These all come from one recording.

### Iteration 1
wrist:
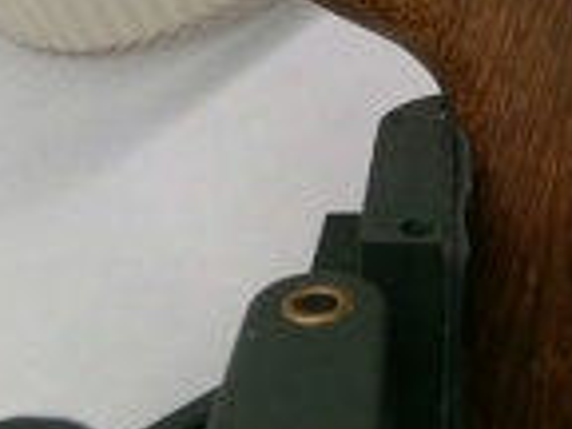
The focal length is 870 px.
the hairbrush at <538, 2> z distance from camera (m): 0.078
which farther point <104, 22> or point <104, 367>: point <104, 22>
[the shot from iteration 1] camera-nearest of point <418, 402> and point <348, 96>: point <418, 402>

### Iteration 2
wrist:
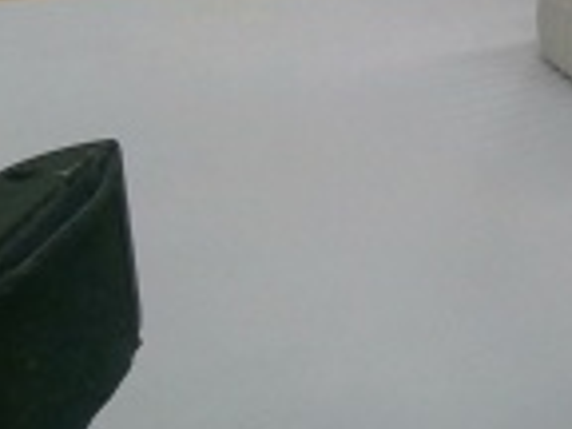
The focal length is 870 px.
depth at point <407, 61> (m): 0.346
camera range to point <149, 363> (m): 0.214
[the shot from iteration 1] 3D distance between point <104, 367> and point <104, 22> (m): 0.113

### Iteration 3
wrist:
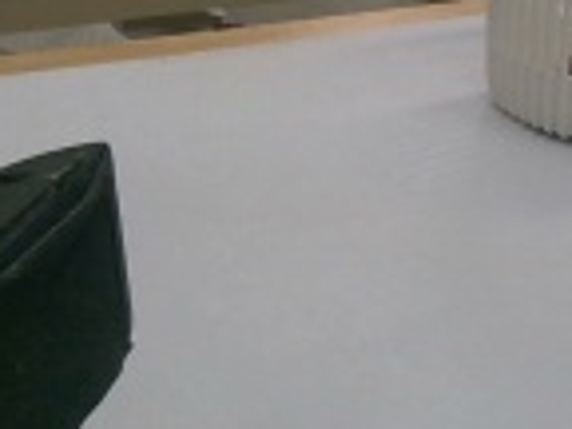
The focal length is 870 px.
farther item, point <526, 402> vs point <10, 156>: point <10, 156>
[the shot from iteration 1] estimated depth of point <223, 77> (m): 0.260
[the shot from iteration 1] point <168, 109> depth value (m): 0.258
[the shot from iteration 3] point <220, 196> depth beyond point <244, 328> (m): 0.069
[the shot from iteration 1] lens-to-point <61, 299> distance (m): 0.223
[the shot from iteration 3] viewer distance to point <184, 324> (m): 0.267
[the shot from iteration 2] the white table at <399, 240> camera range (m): 0.247
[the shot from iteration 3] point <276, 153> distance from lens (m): 0.361
